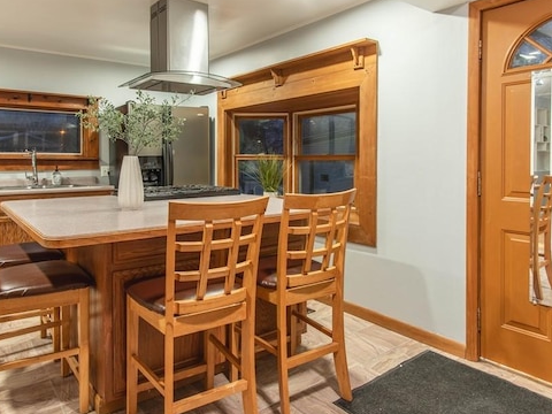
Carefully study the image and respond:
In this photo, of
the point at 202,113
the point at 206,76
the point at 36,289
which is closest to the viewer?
the point at 36,289

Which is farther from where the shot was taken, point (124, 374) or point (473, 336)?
point (473, 336)

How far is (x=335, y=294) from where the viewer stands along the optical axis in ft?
7.25

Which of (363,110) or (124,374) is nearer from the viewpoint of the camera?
(124,374)

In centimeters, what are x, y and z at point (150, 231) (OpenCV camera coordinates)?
(-51, 10, 174)

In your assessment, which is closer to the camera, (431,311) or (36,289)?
(36,289)

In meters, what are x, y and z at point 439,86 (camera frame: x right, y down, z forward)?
(1.04, -0.76, 2.90)

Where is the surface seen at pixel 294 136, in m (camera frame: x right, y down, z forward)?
(0.19, -0.75, 4.72)

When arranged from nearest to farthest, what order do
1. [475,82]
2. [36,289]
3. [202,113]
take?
[36,289] < [475,82] < [202,113]

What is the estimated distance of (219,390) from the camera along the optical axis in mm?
1780

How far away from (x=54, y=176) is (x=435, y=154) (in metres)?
3.84

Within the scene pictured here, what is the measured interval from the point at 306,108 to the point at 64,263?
120 inches

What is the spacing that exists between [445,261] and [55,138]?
4140 mm

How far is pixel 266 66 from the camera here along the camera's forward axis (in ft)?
14.0

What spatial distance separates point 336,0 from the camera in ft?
11.0

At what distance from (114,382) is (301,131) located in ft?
10.9

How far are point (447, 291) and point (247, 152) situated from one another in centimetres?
277

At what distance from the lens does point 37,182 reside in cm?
449

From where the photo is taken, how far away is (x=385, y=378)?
2487 millimetres

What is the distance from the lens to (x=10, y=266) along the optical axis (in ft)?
7.53

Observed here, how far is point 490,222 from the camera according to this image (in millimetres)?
2705

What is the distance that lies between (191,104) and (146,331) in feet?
12.6

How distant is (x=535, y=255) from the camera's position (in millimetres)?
2545
